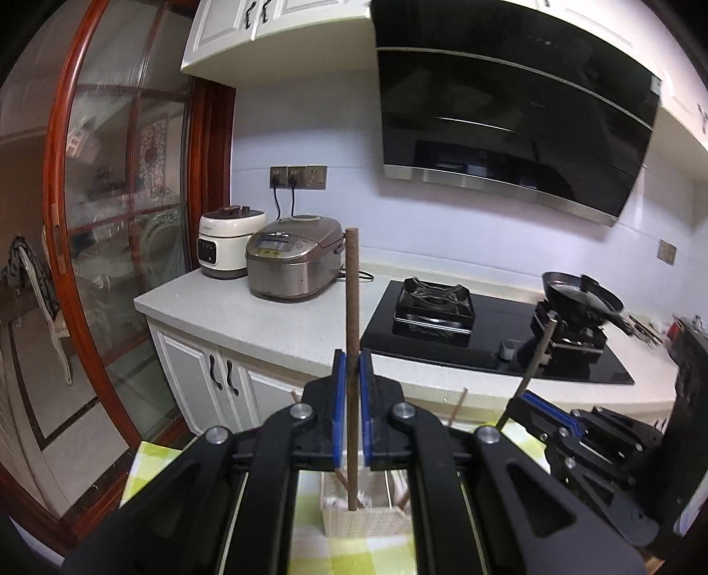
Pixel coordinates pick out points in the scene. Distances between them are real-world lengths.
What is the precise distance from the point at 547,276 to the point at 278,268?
827 millimetres

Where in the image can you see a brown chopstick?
(352, 301)

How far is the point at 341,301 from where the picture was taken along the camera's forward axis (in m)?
0.815

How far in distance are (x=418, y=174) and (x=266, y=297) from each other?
0.626m

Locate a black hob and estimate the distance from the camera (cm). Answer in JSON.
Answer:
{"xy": [478, 336], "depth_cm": 65.0}

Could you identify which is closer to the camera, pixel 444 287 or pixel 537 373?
pixel 537 373

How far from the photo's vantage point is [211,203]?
1.122 meters

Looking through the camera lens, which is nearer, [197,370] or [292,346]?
[292,346]

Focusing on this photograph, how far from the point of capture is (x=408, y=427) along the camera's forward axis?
0.074 meters

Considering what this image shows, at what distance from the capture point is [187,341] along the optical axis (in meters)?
0.706

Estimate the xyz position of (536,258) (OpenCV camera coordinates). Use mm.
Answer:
(704, -126, 871)

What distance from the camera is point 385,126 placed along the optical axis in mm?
706

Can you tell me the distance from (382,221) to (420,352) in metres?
0.581

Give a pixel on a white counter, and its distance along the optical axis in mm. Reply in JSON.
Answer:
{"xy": [275, 317], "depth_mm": 699}

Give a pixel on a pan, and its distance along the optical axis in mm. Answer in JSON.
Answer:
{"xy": [580, 303], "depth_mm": 531}

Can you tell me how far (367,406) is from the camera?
0.283ft

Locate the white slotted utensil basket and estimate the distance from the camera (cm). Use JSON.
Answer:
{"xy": [367, 524], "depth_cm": 24.4}

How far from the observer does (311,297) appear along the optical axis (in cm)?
83.3

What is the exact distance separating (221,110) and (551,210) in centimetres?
146.1

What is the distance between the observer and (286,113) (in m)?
0.935

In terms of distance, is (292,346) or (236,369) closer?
(292,346)

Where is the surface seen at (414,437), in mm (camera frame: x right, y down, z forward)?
(18, 42, 70)
